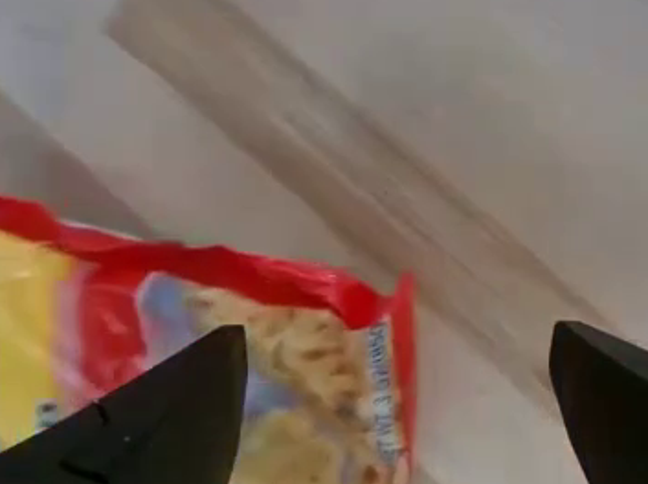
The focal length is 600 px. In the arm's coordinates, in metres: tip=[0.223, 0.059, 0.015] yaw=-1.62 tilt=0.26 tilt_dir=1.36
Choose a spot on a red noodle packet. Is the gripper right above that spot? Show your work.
Red noodle packet: at (303, 420)
Where the gripper would land: (414, 352)
Offset right in the picture ≈ -0.020 m
Offset up in the picture ≈ -0.016 m
Picture right, in the arm's axes = (cos(yaw), sin(yaw)) = (cos(-1.62), sin(-1.62)) = (-0.049, -0.999)
Picture up, in the arm's axes = (-sin(yaw), cos(yaw)) = (0.999, -0.049)
Move = offset right * picture right + offset up * picture up = -0.020 * (-0.049, -0.999) + (-0.016) * (0.999, -0.049) = (-0.015, 0.021) m
Target = tip + move = (0.223, 0.059) + (-0.015, 0.021) = (0.208, 0.080) m
Distance to move = sqrt((-0.015)^2 + 0.021^2) = 0.026 m
Lined up (within 0.02 m)? 0.026 >= 0.02, so no
